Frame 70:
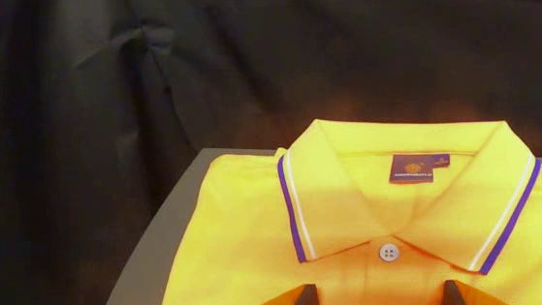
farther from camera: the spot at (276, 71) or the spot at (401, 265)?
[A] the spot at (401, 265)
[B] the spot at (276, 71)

B

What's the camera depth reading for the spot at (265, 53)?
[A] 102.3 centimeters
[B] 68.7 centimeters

B

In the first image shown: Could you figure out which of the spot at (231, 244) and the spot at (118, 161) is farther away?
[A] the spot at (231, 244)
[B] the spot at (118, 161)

B

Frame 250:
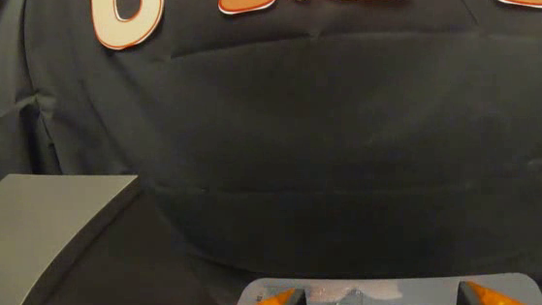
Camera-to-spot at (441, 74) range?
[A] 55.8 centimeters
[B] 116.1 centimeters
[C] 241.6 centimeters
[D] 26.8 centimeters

A

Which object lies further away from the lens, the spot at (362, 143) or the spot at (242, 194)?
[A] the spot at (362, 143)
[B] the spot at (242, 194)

B

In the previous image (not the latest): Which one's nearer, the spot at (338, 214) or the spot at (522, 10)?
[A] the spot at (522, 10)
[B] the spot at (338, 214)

B

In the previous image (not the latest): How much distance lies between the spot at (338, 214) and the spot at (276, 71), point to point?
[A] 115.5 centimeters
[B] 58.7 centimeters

B

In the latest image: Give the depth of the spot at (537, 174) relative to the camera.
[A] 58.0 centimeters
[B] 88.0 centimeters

A

